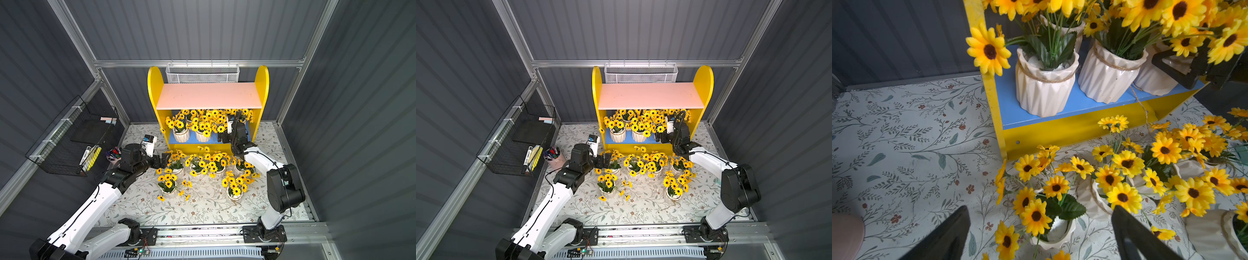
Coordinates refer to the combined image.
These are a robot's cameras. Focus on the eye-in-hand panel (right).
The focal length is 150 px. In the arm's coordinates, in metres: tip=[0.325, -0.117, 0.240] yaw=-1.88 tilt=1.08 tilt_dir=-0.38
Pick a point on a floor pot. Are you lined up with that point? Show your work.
Floor pot: at (1054, 234)
Going straight down, the gripper lands at: (1029, 224)
Gap right in the picture: about 0.044 m
Gap up in the picture: about -0.008 m
Picture right, in the arm's axes = (cos(yaw), sin(yaw)) = (cos(-1.88), sin(-1.88)) = (-0.304, -0.953)
Picture up, in the arm's axes = (-sin(yaw), cos(yaw)) = (0.953, -0.304)
Move = gap right * picture right + gap up * picture up = 0.044 * (-0.304, -0.953) + (-0.008) * (0.953, -0.304) = (-0.021, -0.039) m
New position = tip + move = (0.325, -0.117) + (-0.021, -0.039) = (0.304, -0.156) m
Length of the move = sqrt((-0.021)^2 + (-0.039)^2) = 0.044 m
Lined up (within 0.02 m)? 0.044 >= 0.02, so no
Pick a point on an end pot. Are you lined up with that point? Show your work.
End pot: at (1040, 87)
Going straight down, the gripper lands at: (1029, 224)
Gap right in the picture: about 0.005 m
Gap up in the picture: about 0.138 m
Picture right, in the arm's axes = (cos(yaw), sin(yaw)) = (cos(-1.88), sin(-1.88)) = (-0.304, -0.953)
Picture up, in the arm's axes = (-sin(yaw), cos(yaw)) = (0.953, -0.304)
Move = gap right * picture right + gap up * picture up = 0.005 * (-0.304, -0.953) + 0.138 * (0.953, -0.304) = (0.130, -0.047) m
New position = tip + move = (0.325, -0.117) + (0.130, -0.047) = (0.455, -0.164) m
Length of the move = sqrt(0.130^2 + (-0.047)^2) = 0.138 m
Lined up (within 0.02 m)? 0.138 >= 0.02, so no
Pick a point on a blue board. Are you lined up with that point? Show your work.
Blue board: at (1012, 101)
Going straight down, the gripper lands at: (1029, 224)
Gap right in the picture: about -0.037 m
Gap up in the picture: about 0.166 m
Picture right, in the arm's axes = (cos(yaw), sin(yaw)) = (cos(-1.88), sin(-1.88)) = (-0.304, -0.953)
Picture up, in the arm's axes = (-sin(yaw), cos(yaw)) = (0.953, -0.304)
Move = gap right * picture right + gap up * picture up = -0.037 * (-0.304, -0.953) + 0.166 * (0.953, -0.304) = (0.169, -0.015) m
New position = tip + move = (0.325, -0.117) + (0.169, -0.015) = (0.494, -0.132) m
Length of the move = sqrt(0.169^2 + (-0.015)^2) = 0.170 m
Lined up (within 0.02 m)? 0.170 >= 0.02, so no
